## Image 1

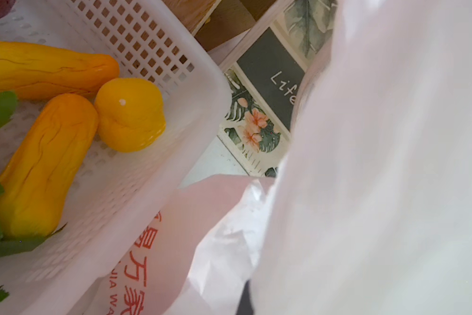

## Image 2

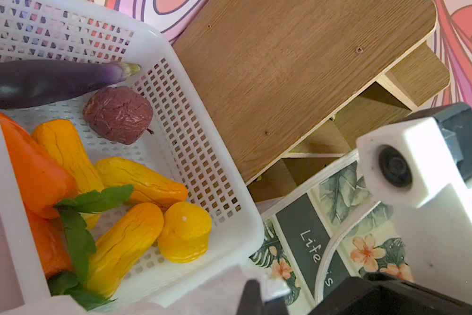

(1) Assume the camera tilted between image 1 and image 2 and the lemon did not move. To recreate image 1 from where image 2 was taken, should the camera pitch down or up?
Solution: down
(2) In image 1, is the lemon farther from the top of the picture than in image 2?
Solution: no
